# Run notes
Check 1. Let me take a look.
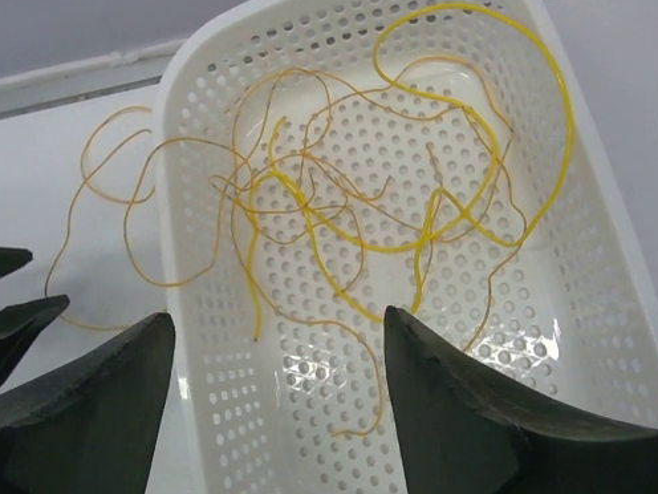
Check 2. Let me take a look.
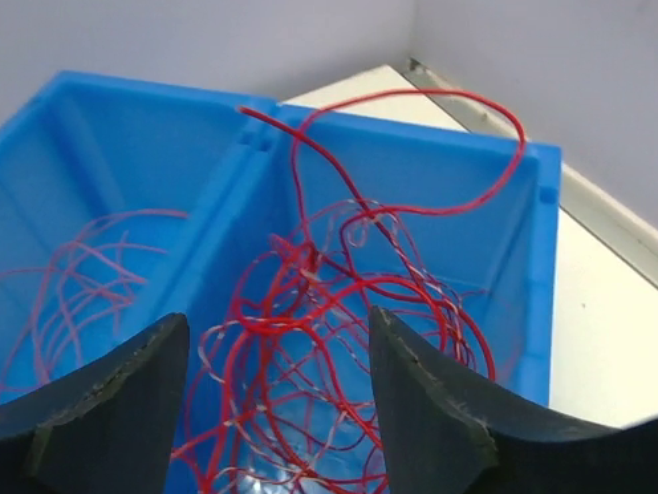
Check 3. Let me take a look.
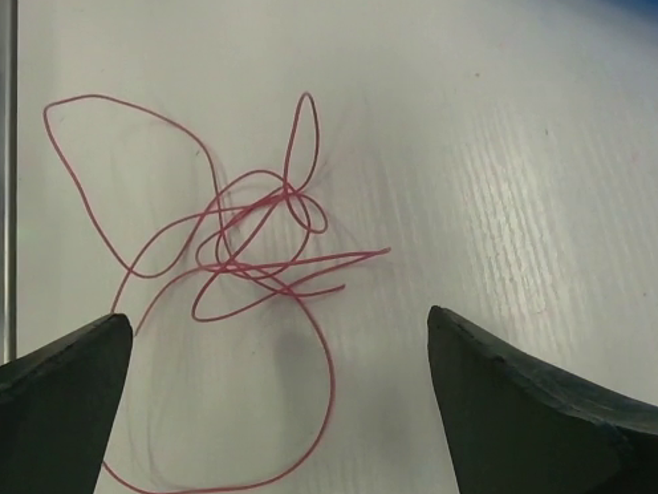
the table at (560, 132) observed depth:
20.0 centimetres
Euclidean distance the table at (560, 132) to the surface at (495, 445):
13.9 centimetres
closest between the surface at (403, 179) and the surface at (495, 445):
the surface at (495, 445)
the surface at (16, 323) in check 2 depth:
32.3 centimetres
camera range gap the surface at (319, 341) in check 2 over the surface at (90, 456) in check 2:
22.3 centimetres
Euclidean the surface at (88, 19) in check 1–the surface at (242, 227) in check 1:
22.1 centimetres
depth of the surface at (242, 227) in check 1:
37.9 centimetres
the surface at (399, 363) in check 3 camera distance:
19.9 centimetres
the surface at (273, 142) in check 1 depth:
39.4 centimetres
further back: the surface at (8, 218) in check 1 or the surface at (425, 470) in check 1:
the surface at (8, 218) in check 1
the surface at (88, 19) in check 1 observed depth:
41.7 centimetres
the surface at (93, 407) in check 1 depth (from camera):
8.8 centimetres
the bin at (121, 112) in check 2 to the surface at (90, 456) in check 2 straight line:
29.0 centimetres
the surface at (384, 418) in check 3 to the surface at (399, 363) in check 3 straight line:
2.2 centimetres
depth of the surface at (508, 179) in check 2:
26.7 centimetres
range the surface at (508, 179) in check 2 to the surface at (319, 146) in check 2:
10.1 centimetres
